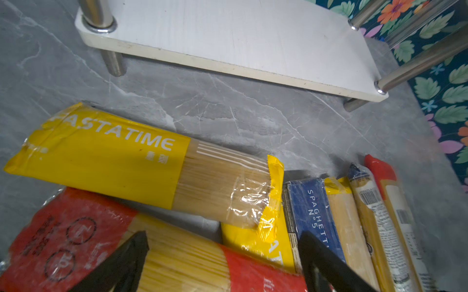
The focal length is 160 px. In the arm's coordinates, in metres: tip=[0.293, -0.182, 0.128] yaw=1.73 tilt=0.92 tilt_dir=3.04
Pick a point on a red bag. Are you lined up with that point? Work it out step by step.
Red bag: pixel (63, 227)
Spot straight below the gripper: (196, 234)
Error right in the picture ≈ -0.113 m
Error up in the picture ≈ 0.007 m
Picture right, in the arm's axes = (cos(yaw), sin(yaw)) = (cos(1.73), sin(1.73)) = (-0.159, 0.987)
Picture up, in the arm's axes = (-sin(yaw), cos(yaw)) = (-0.987, -0.159)
Move = error right × picture right + error up × picture up = -0.113 × (-0.159, 0.987) + 0.007 × (-0.987, -0.159) = (0.011, -0.113) m
New position = tip + move = (0.293, -0.182) + (0.011, -0.113) = (0.304, -0.295) m
Length of the move = √(0.011² + (-0.113)²) = 0.114 m
Lined up (within 0.02 m)? 0.114 ≥ 0.02, so no
